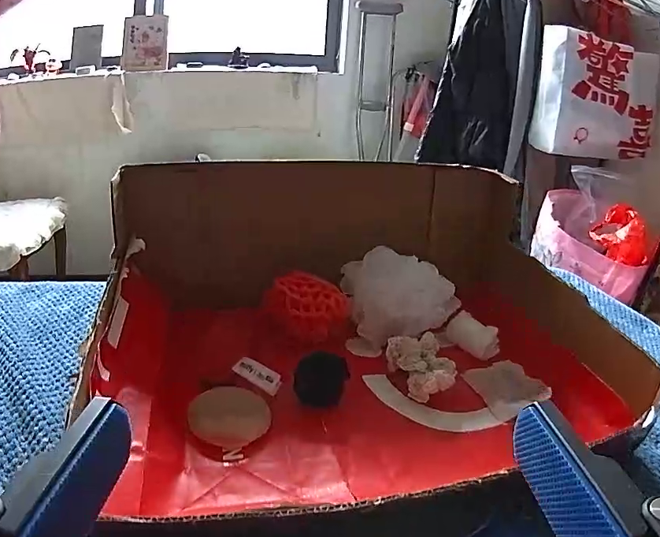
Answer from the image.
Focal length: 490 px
Can you tell if the spot at pixel (76, 277) is more than 30 inches away from the camera? True or false? Answer: true
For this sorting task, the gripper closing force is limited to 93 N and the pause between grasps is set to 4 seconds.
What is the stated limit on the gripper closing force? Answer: 93 N
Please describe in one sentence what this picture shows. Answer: An open cardboard box with a red interior base holds an assortment of small items, including red netting and crumpled white material, in a room with a window, while two blue gripper fingers extend into the foreground.
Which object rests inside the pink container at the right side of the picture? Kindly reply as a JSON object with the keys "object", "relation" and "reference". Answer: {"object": "red plastic bag", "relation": "in", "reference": "pink container"}
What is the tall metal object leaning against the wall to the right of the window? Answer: It appears to be a crutch.
